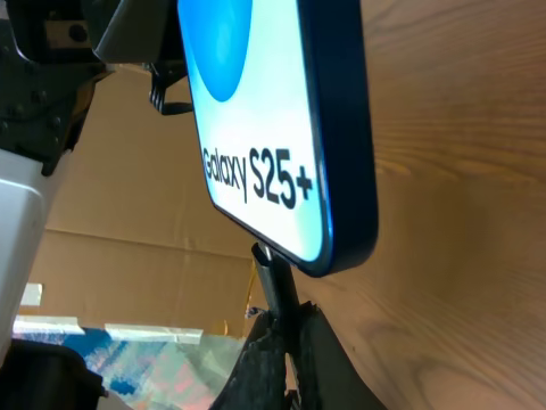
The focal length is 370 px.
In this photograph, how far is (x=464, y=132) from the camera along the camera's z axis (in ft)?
1.323

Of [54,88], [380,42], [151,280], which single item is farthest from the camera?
[151,280]

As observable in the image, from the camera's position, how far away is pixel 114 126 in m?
0.814

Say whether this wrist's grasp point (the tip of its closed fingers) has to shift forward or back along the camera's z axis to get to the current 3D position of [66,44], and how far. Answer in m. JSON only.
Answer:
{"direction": "forward", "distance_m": 0.045}

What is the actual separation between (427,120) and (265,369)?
1.536ft

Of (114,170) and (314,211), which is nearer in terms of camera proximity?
(314,211)

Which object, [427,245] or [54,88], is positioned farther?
[427,245]

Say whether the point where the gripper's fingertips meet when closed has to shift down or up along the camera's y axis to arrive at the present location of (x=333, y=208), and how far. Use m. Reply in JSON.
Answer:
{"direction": "up", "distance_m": 0.034}

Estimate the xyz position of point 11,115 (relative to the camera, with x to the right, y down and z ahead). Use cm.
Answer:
(-13.0, -4.5, 18.5)

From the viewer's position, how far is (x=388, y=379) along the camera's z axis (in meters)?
0.439

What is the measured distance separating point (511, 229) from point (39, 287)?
35.35 inches

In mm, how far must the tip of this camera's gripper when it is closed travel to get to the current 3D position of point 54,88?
172

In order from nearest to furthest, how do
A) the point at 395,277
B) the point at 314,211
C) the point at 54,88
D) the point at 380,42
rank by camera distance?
the point at 314,211 < the point at 54,88 < the point at 395,277 < the point at 380,42

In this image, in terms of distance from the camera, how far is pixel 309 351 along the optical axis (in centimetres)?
6.9

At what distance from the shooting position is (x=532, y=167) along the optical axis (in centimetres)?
32.2

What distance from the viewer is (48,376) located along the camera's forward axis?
0.942 ft

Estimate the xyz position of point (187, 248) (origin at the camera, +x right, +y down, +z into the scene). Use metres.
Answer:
(-0.211, 0.108, 0.914)

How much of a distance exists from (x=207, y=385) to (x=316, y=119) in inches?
43.41

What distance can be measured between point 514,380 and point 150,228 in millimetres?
763

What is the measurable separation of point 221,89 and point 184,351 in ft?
3.339

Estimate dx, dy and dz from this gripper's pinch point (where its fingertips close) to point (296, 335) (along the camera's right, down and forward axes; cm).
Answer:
(0.3, -0.7, -1.7)

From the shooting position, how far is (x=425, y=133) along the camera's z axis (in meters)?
0.461

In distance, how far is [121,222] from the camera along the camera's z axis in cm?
85.4

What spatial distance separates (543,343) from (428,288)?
5.14 inches

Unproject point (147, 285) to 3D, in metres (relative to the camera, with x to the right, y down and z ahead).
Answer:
(-0.303, 0.194, 0.898)

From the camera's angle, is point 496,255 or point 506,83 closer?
point 496,255

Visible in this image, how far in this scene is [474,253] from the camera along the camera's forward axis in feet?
1.184
